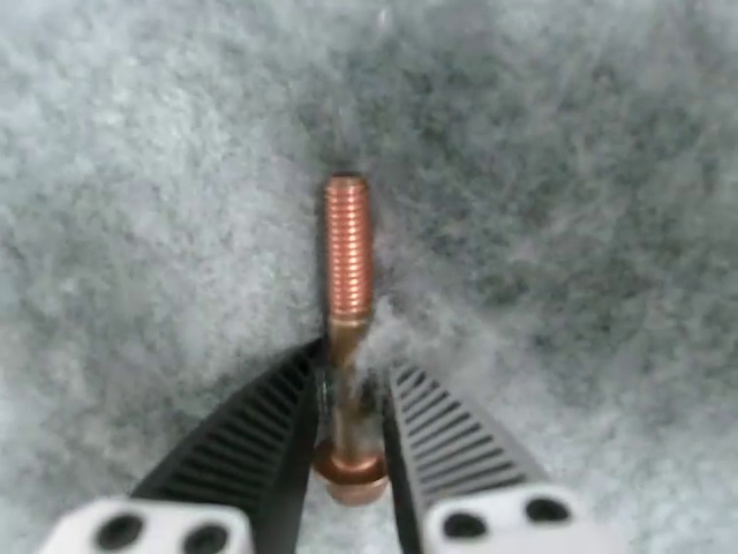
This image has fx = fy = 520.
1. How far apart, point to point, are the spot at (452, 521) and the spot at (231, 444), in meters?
Taking depth into account, the spot at (452, 521) and the spot at (231, 444) are 0.041 meters apart.
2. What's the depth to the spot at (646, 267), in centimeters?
In camera coordinates, the spot at (646, 267) has a depth of 11.0 centimeters.
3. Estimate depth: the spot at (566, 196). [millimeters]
The distance between the lens and the spot at (566, 196) is 104 millimeters.
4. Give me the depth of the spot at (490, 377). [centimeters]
In camera coordinates, the spot at (490, 377) has a depth of 12.5 centimeters.
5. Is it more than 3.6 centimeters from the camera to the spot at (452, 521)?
yes
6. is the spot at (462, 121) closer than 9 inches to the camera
yes
